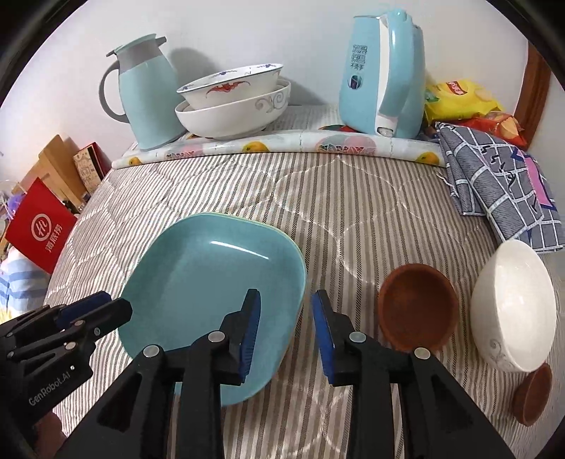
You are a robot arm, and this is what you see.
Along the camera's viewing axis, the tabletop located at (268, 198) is 241 millimeters out.
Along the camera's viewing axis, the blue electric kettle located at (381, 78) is 202 millimeters out.
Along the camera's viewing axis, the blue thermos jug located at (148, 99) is 269 millimeters out.
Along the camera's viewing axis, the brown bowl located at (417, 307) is 146 millimeters out.
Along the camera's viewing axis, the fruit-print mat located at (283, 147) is 272 millimeters out.
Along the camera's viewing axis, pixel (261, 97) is 237 millimeters out.
